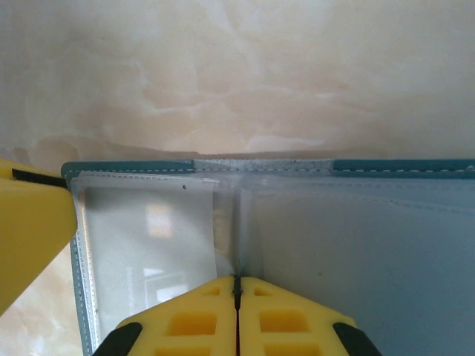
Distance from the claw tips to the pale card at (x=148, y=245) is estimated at 3 centimeters.
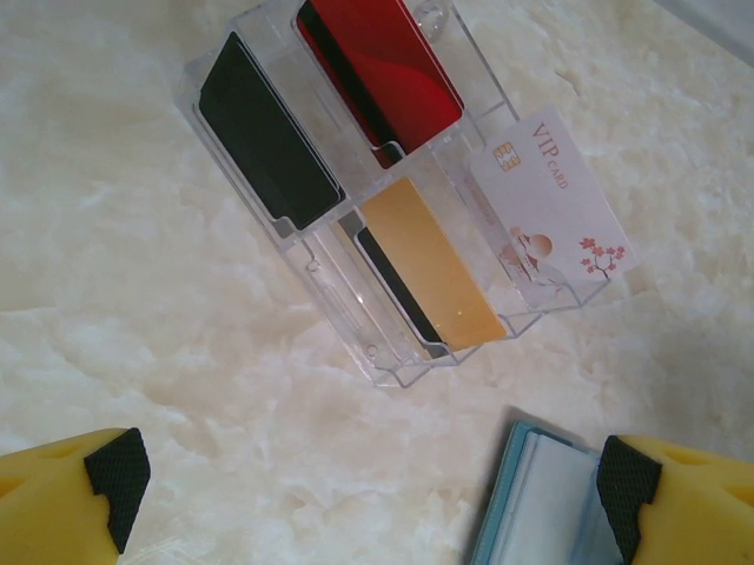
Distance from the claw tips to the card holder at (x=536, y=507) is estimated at 26 centimeters.
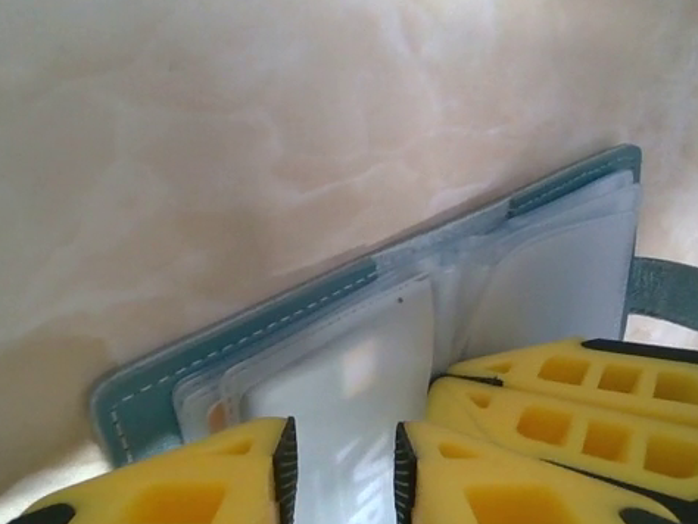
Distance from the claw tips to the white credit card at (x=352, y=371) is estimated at 2 centimeters.
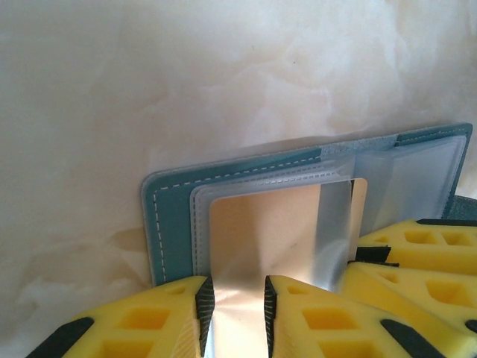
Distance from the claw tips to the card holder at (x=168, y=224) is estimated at 3 centimeters.
